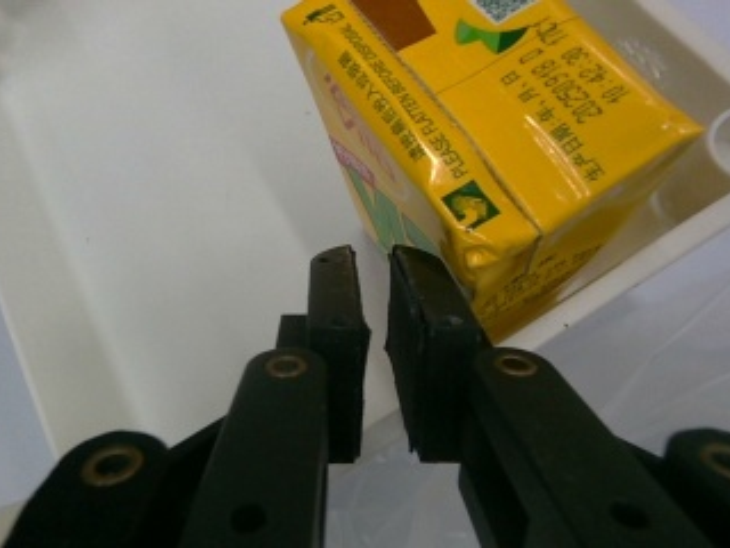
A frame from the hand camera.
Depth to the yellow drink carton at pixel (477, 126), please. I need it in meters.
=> 0.085 m
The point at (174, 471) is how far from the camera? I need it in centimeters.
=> 6.0 cm
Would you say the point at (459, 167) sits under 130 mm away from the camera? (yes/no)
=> yes
